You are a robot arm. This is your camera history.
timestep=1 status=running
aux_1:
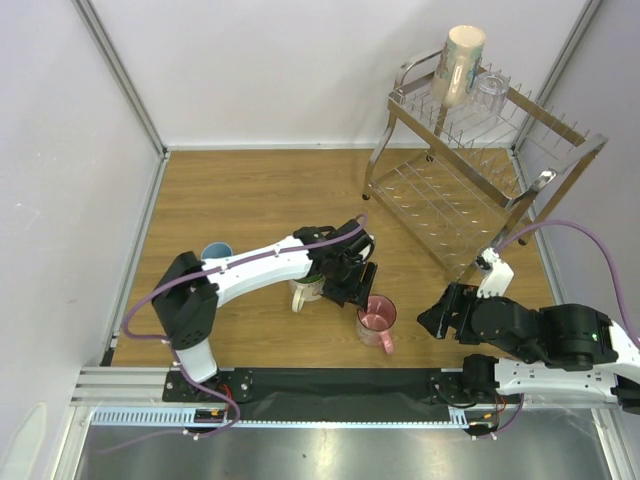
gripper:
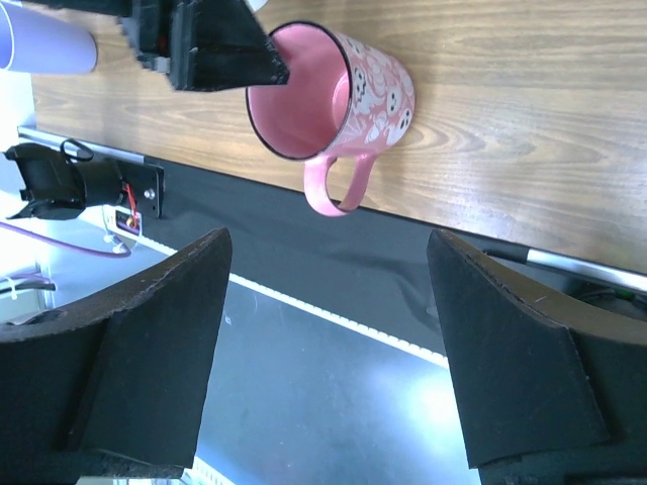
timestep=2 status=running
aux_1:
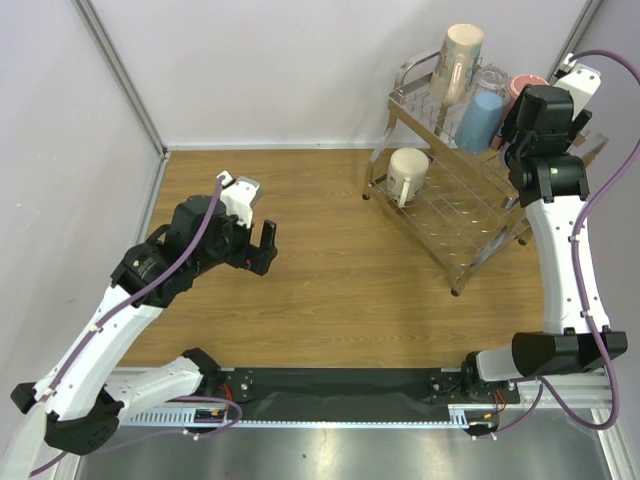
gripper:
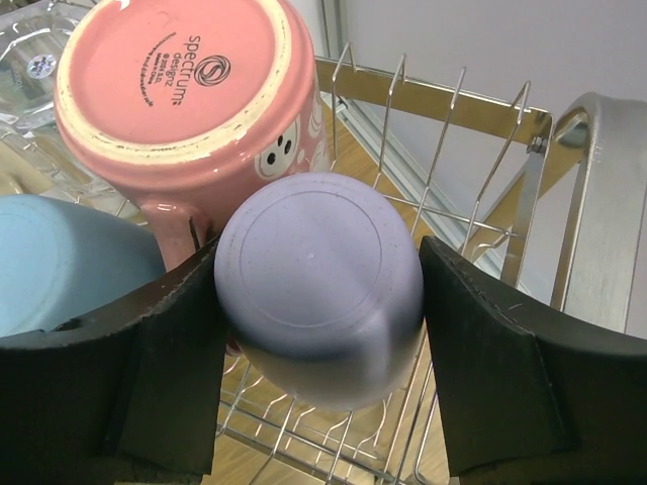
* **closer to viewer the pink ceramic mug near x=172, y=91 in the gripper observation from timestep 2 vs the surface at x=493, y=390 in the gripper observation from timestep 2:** the surface at x=493, y=390 in the gripper observation from timestep 2
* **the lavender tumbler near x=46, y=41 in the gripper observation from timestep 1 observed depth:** 51.4 cm
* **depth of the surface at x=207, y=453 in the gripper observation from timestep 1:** 54.8 cm
